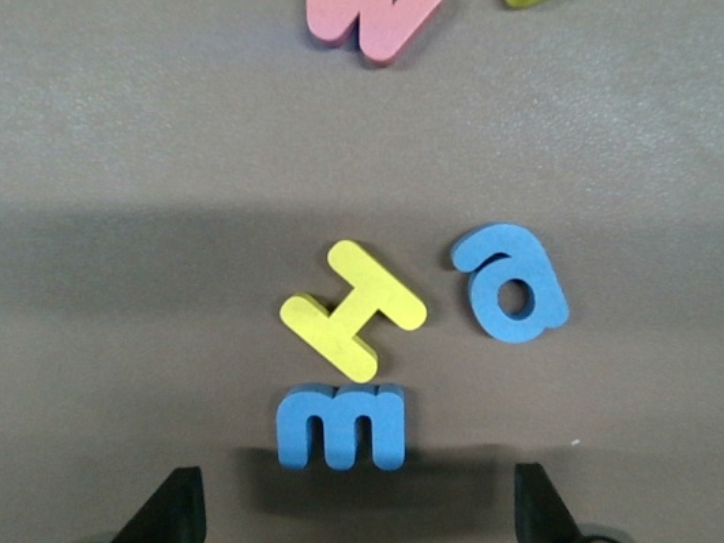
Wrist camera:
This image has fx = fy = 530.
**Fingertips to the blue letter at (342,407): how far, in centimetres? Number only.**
2.8

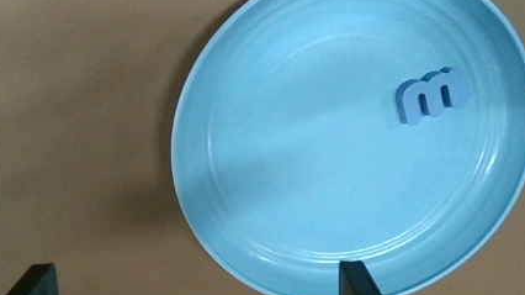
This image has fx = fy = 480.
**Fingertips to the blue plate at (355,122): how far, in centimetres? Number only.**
13.9

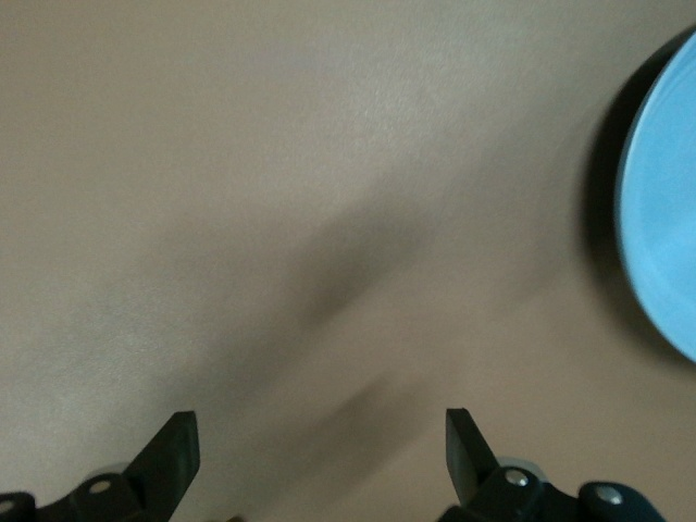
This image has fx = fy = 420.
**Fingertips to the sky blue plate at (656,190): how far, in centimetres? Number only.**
19.8

